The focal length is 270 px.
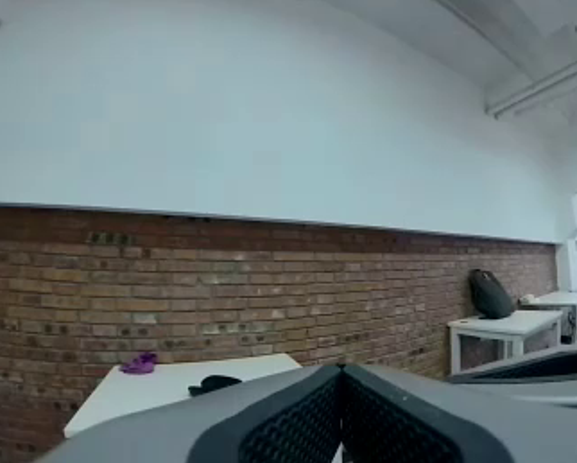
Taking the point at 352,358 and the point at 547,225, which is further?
the point at 547,225

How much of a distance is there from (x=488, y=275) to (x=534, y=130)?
280.5 cm

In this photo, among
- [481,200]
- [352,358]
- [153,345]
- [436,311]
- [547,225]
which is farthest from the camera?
[547,225]

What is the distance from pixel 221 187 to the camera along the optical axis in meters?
1.249

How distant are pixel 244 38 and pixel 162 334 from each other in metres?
1.626

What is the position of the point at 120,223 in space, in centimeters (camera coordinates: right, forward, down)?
(-78.4, 120.7, -3.8)

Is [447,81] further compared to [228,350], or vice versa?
[447,81]

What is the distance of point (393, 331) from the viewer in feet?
5.199

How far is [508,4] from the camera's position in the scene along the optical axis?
1.448 metres

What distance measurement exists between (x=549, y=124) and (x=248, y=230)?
15.104 feet

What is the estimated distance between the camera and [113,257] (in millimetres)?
1173

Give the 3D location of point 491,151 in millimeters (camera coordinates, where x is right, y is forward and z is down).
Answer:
(1978, 2154, -815)

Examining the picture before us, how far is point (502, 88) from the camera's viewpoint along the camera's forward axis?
2.250 metres

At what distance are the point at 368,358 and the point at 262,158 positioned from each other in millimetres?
1286

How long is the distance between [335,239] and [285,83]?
952 millimetres

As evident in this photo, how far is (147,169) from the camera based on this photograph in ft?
3.771

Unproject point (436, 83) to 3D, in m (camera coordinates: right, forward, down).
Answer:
(1.268, 2.003, -1.343)

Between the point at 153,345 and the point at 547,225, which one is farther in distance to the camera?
the point at 547,225

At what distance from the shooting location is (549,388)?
6.7cm

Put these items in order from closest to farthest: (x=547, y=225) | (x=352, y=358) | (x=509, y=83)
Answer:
(x=352, y=358) < (x=509, y=83) < (x=547, y=225)

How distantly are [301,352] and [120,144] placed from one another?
52.36 inches

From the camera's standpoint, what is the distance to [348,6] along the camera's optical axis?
1.720 m

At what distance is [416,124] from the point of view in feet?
5.869
